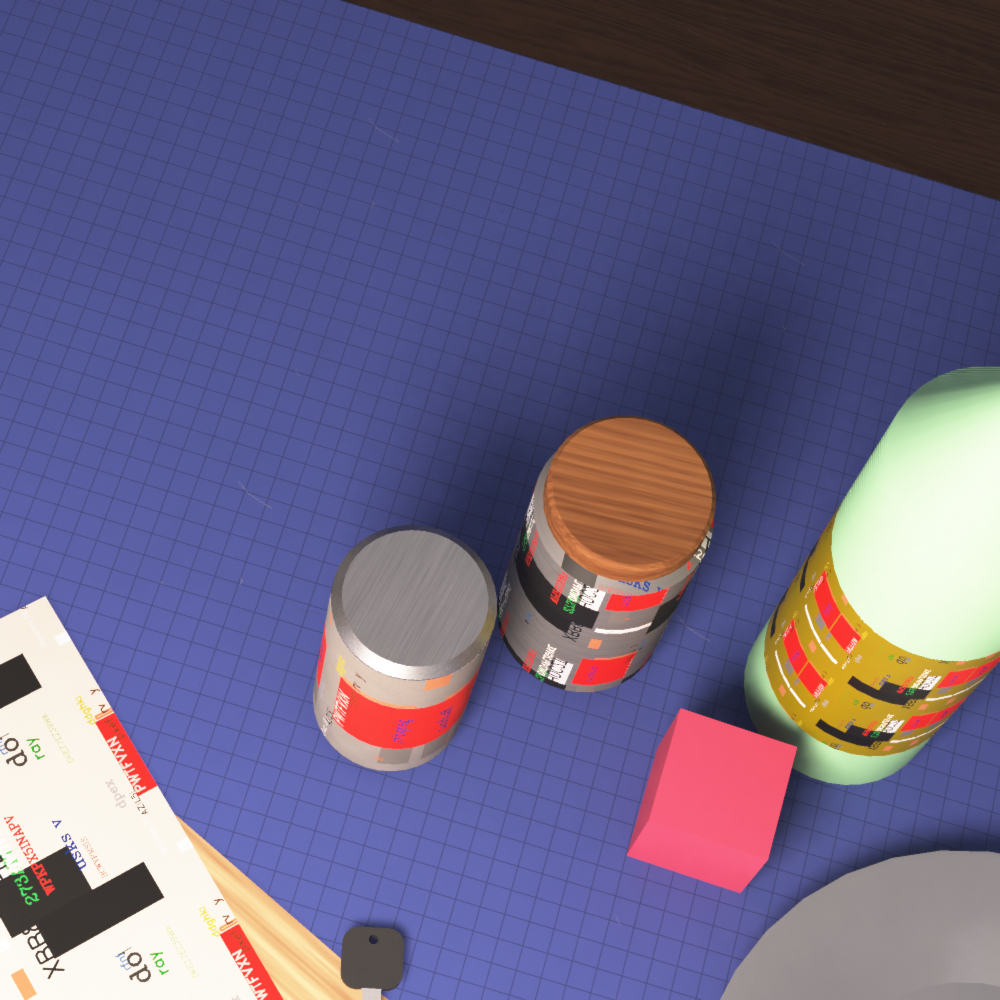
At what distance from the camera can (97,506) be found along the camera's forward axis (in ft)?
3.570

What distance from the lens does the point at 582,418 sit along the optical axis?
1139 mm

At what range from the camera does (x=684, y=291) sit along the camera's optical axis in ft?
3.854

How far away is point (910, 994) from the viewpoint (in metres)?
1.039

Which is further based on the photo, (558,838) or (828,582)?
(558,838)

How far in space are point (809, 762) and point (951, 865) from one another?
75mm

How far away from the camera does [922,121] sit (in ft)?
6.741

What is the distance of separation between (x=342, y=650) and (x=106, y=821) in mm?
147

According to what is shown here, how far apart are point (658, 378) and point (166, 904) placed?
0.340 metres

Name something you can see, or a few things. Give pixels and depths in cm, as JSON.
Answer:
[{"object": "block", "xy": [712, 801], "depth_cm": 101.4}, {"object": "can", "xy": [402, 646], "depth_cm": 94.9}]

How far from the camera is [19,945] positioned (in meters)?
1.002

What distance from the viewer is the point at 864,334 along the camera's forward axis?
1178mm

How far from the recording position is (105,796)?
1.033m

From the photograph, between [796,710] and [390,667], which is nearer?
[390,667]

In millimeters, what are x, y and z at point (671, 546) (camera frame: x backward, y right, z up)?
(-963, 68, -18)

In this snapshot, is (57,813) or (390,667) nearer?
(390,667)

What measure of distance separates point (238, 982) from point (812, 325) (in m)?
0.420

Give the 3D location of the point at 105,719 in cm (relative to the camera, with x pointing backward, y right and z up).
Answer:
(-104.7, -17.0, -9.4)
